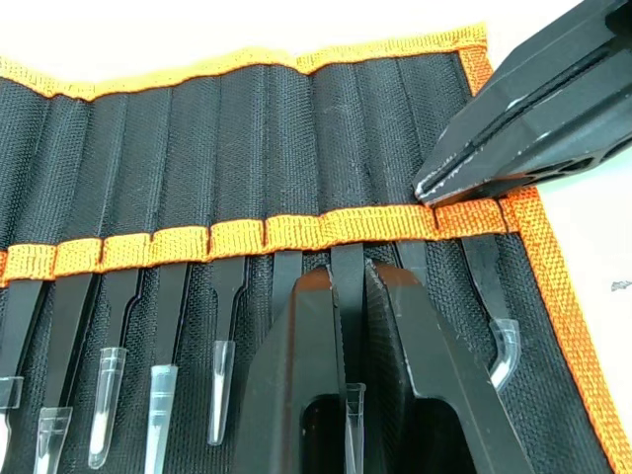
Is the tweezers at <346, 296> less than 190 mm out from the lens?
yes
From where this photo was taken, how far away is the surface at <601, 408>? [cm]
8.7 cm
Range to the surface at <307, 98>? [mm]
134 mm
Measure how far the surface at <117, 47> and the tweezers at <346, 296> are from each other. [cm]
13.7 cm
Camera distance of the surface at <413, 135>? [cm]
11.7 cm
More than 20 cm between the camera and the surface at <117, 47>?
no
